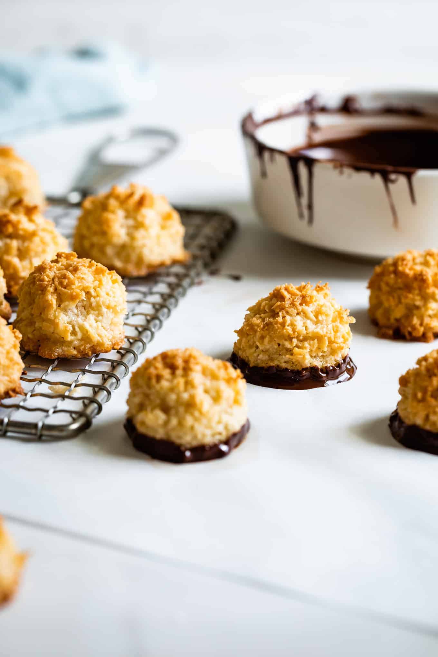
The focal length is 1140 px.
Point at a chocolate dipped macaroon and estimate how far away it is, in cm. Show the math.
Pixel: (295, 339)
Endpoints: (233, 351), (350, 329)
Span in pixels = sqrt((350 - 233)^2 + (351 - 329)^2) = 119 px
Real span ≈ 4.3 cm
Distance from the camera = focal length * real span / span in pixels = 1140 * 4.3 / 119 = 41.2 cm
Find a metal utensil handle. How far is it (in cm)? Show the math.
Pixel: (115, 171)
Endpoints: (50, 202), (171, 131)
Span in pixels = sqrt((171 - 50)^2 + (202 - 131)^2) = 140 px
Real span ≈ 7.6 cm
Distance from the camera = focal length * real span / span in pixels = 1140 * 7.6 / 140 = 61.9 cm
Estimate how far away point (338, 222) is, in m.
0.494
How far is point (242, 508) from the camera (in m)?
0.361
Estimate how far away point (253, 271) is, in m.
0.517
